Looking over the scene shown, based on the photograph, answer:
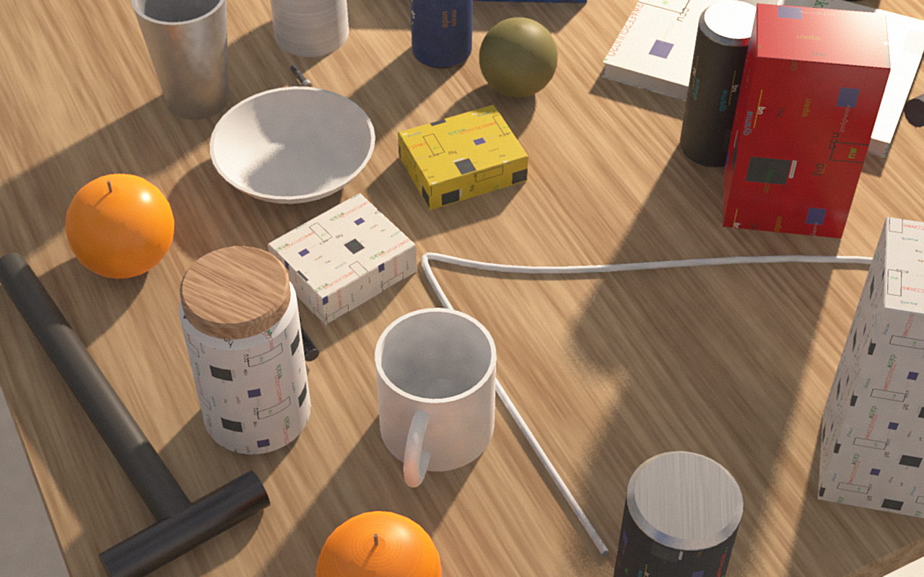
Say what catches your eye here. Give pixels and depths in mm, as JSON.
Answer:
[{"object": "box", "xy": [344, 257], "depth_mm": 1051}]

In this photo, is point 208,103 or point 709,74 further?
point 208,103

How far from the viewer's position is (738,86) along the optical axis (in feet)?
3.571

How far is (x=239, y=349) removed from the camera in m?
0.881

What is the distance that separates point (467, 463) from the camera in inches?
38.07

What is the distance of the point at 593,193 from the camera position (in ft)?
3.736

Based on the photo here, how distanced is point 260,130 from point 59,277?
207 mm

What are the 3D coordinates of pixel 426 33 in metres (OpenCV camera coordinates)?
(-0.030, -0.217, 1.210)

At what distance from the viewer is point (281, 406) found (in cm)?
93.8

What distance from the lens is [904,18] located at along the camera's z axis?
125.9 centimetres

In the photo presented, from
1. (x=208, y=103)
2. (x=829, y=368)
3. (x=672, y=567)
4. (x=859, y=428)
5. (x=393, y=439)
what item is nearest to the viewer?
(x=672, y=567)

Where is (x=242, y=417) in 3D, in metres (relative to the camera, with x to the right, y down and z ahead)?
(-0.144, 0.085, 0.933)

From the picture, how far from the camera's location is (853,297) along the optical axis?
1.066m

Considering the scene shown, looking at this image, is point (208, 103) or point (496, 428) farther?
point (208, 103)

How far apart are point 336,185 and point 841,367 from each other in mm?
405

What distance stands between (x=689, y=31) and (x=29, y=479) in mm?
1252

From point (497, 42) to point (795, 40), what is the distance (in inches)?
10.67

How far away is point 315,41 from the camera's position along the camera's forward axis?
123.8cm
